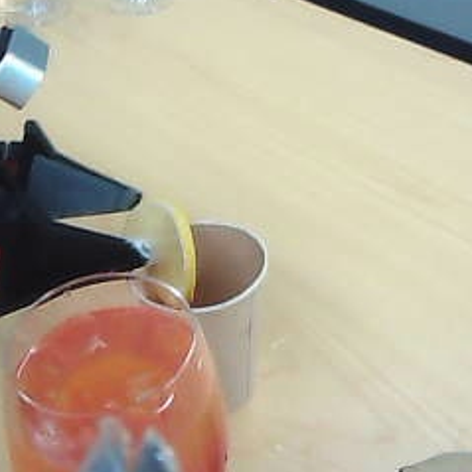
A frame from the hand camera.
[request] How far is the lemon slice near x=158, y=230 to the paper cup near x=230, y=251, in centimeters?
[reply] approximately 4.4 centimeters
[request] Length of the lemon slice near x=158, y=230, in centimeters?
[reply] approximately 5.8 centimeters
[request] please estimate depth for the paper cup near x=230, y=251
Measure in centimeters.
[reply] approximately 51.5 centimeters
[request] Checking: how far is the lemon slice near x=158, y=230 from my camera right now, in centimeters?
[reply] approximately 50.5 centimeters
